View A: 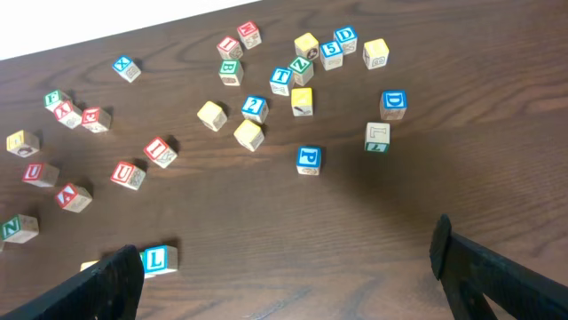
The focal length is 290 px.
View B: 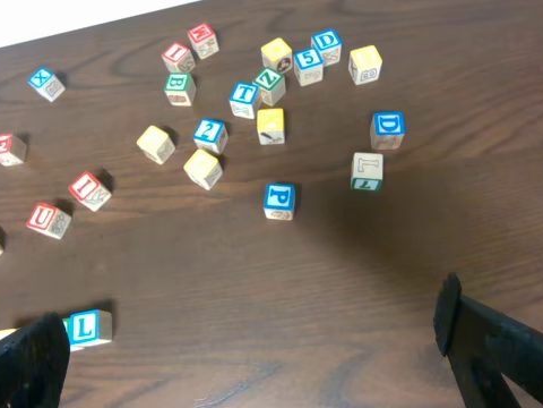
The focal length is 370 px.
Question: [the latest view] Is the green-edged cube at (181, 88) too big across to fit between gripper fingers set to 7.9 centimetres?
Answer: no

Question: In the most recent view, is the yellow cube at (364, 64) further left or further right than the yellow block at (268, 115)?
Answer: right

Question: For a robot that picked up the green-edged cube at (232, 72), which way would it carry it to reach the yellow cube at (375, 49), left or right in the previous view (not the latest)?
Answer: right

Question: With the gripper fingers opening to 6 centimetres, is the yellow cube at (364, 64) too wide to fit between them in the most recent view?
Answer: no

